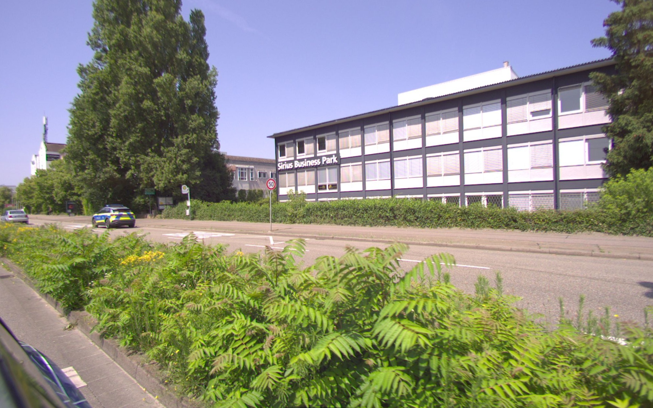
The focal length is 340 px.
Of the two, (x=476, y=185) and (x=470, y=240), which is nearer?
(x=470, y=240)

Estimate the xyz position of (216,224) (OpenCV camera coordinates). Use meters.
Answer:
(-8.15, 1.63, 26.21)

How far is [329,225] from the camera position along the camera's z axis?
2085 centimetres

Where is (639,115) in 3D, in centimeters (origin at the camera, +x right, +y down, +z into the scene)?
(1479, -394, 1577)

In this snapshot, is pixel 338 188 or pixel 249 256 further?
pixel 338 188

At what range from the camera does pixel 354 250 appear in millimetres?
11256

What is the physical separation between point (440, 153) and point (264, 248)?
71.6ft

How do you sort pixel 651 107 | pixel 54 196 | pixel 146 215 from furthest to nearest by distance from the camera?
pixel 54 196 > pixel 146 215 > pixel 651 107

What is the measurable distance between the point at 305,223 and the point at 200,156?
66.3ft

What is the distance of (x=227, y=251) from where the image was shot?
11.8 metres

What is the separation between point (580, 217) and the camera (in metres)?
13.1

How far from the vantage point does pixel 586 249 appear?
32.1ft

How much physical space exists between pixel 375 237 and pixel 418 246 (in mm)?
2631

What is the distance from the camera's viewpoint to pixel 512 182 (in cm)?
2585

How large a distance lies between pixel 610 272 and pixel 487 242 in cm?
466

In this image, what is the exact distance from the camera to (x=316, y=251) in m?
11.1

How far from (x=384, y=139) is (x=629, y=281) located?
27.9 meters

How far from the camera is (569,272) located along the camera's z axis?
7070mm

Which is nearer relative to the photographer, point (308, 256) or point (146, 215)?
point (308, 256)

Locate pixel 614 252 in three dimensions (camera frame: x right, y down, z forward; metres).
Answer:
(7.93, 1.31, 9.18)

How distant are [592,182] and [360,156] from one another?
18.9 metres

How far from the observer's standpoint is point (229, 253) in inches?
439

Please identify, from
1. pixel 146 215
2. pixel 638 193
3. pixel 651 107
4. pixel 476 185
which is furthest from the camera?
pixel 146 215
